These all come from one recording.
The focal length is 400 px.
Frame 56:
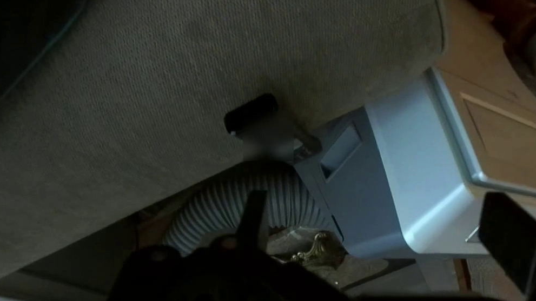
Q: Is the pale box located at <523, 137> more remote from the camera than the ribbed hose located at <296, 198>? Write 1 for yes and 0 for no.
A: 0
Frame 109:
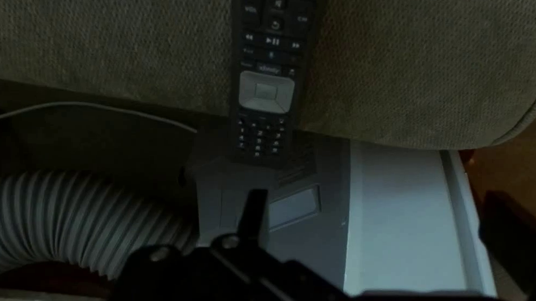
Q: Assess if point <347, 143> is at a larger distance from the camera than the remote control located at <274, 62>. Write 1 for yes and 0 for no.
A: 1
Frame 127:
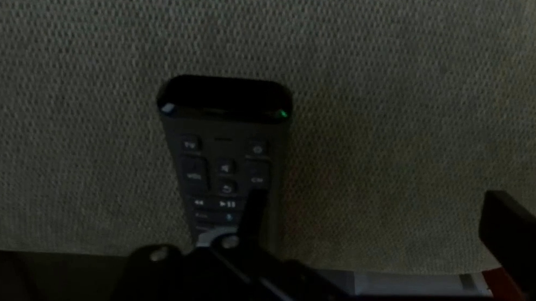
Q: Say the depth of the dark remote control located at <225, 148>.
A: ~16.1 cm
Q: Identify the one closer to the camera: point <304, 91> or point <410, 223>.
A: Point <304, 91>
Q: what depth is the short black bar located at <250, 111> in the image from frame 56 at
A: ~35.6 cm
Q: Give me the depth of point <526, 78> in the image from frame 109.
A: ~26.4 cm
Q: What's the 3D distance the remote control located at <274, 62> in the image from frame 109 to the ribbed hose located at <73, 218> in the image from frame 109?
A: ~40.6 cm
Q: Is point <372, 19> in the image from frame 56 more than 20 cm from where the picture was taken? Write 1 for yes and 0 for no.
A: 1
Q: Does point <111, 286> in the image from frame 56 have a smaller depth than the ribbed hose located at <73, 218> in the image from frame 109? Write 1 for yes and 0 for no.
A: 0
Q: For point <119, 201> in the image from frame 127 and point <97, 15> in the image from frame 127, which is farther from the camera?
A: Point <119, 201> in the image from frame 127
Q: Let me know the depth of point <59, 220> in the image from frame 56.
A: ~49.1 cm
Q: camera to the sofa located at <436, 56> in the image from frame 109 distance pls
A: ~25.3 cm
